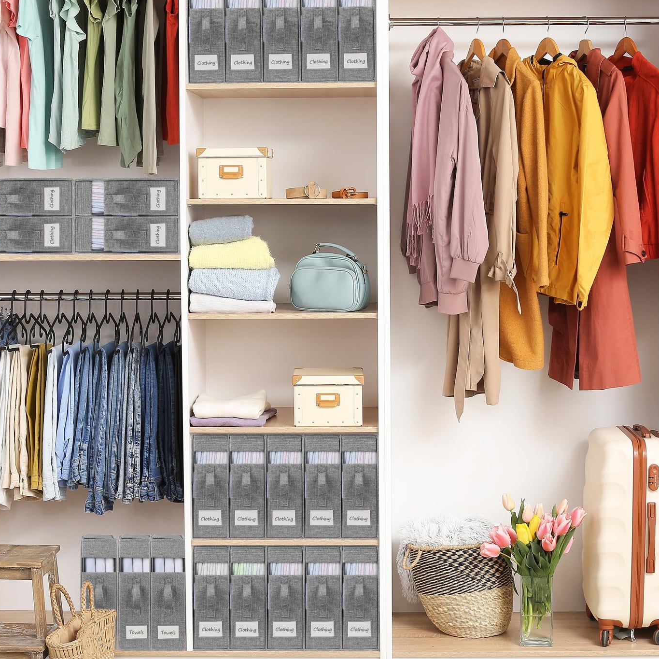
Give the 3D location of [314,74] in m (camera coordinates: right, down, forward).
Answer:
(-0.05, -0.89, 2.33)

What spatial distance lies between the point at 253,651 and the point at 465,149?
6.21ft

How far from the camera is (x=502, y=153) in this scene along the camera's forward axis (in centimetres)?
230

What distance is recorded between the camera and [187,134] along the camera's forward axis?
7.92 ft

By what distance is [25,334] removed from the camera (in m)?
2.66

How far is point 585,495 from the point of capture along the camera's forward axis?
2560 mm

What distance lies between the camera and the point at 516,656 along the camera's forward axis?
7.74 ft

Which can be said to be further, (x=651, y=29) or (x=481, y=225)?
(x=651, y=29)

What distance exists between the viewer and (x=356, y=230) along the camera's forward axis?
2.72m

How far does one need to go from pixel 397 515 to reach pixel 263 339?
0.93 metres

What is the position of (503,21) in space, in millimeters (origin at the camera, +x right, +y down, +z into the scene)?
(671, -1188, 2561)

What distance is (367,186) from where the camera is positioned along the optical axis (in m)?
2.71

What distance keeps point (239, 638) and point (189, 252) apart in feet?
4.54

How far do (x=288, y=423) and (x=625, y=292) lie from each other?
51.9 inches

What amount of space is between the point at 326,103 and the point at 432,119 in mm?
533

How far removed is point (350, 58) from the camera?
231 centimetres

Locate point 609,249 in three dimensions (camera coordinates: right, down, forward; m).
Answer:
(1.01, -0.29, 2.40)

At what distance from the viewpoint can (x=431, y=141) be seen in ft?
7.71

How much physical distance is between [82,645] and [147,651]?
33 cm
